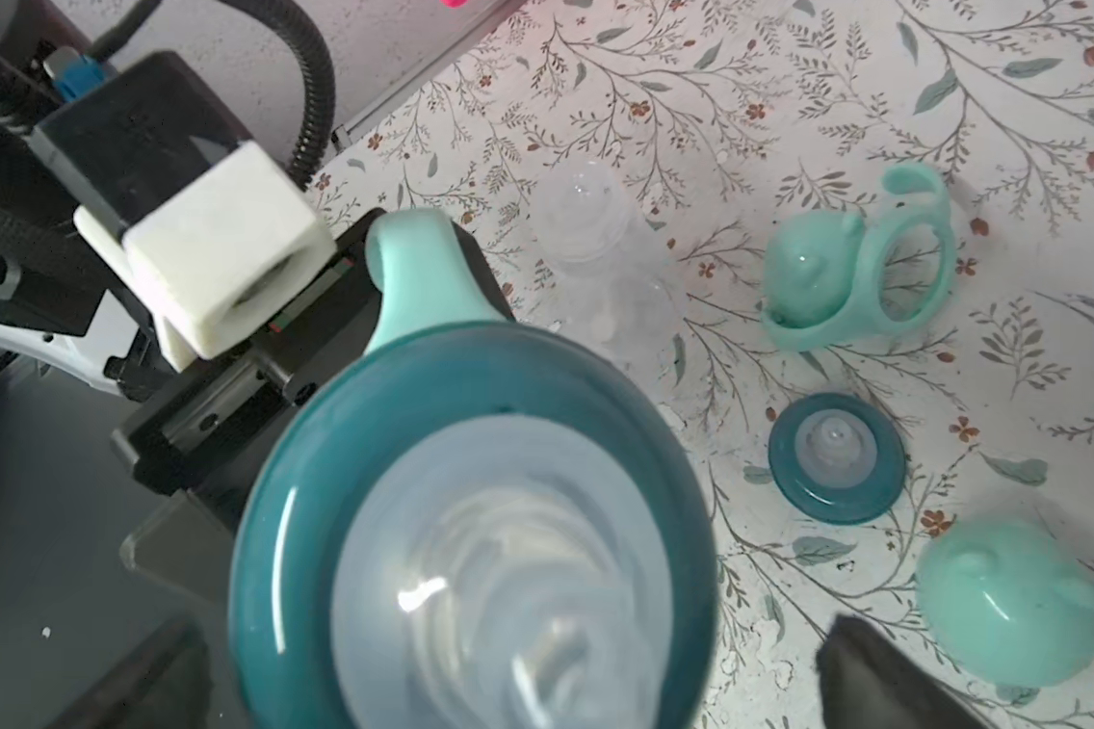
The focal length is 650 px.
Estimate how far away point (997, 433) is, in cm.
34.2
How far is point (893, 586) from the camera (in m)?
0.33
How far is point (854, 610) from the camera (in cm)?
33.3
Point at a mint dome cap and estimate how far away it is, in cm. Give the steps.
Pixel: (1008, 598)
Opposite edges: (945, 654), (1071, 556)
Size in pixels = √((1071 - 945)² + (654 - 556)²) = 160 px
Actual size ≈ 6.7 cm
Distance from the camera = focal length · actual size / size in pixels = 650 · 6.7 / 160 = 27.2 cm
